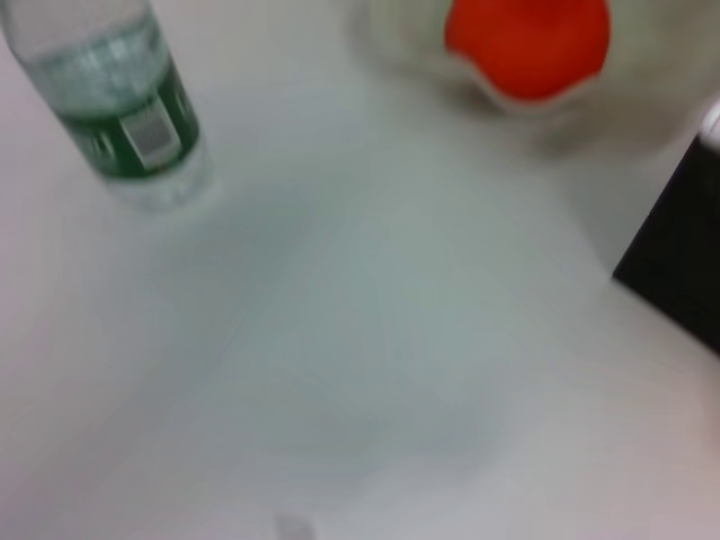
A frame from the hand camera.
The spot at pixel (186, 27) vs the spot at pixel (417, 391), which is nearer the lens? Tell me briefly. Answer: the spot at pixel (417, 391)
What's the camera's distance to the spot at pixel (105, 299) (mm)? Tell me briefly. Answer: Estimated at 326 millimeters.
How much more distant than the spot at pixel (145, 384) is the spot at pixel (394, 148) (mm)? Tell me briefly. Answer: My estimate is 54 millimeters.
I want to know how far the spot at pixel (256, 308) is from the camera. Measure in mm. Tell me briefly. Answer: The depth is 320 millimeters.
